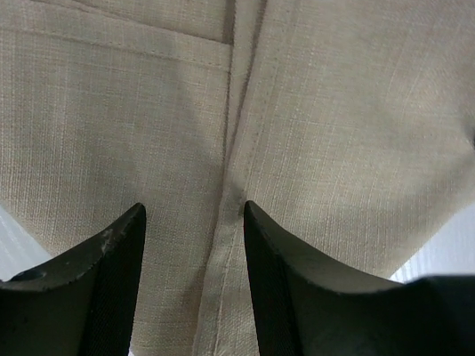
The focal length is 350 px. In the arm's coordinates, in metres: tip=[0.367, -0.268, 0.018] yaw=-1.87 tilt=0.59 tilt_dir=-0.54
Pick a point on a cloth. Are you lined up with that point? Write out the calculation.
Cloth: pixel (189, 83)
Where the gripper would land: (191, 208)
Error right in the picture ≈ 0.001 m
Error up in the picture ≈ 0.052 m
Picture right, in the arm's axes = (cos(yaw), sin(yaw)) = (cos(-1.87), sin(-1.87)) = (-0.295, -0.956)
Picture up, in the arm's axes = (-sin(yaw), cos(yaw)) = (0.956, -0.295)
Move = error right · picture right + error up · picture up = 0.001 · (-0.295, -0.956) + 0.052 · (0.956, -0.295) = (0.049, -0.016) m
Target = tip + move = (0.367, -0.268) + (0.049, -0.016) = (0.416, -0.284) m
Length of the move = √(0.049² + (-0.016)²) = 0.052 m
Lined up (within 0.02 m)? 0.052 ≥ 0.02, so no
